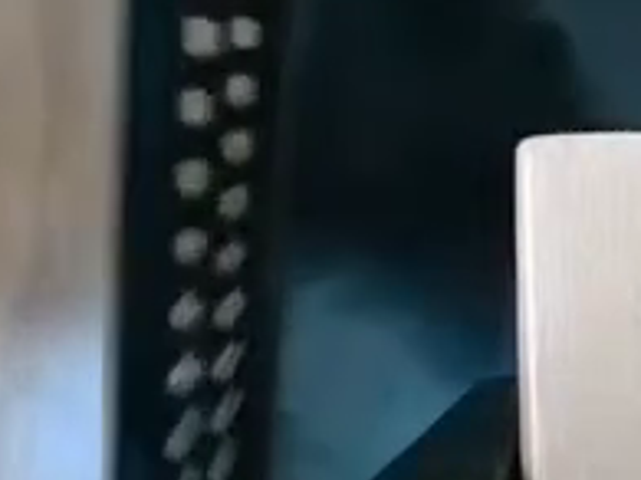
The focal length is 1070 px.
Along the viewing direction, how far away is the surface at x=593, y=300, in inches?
Around 3.4 inches.
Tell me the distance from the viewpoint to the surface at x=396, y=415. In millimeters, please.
Estimated at 164 millimeters.
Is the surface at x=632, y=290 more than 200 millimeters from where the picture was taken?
no
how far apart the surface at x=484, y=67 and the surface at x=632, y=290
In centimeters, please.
Around 7.2 centimeters.
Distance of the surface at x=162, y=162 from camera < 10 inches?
yes
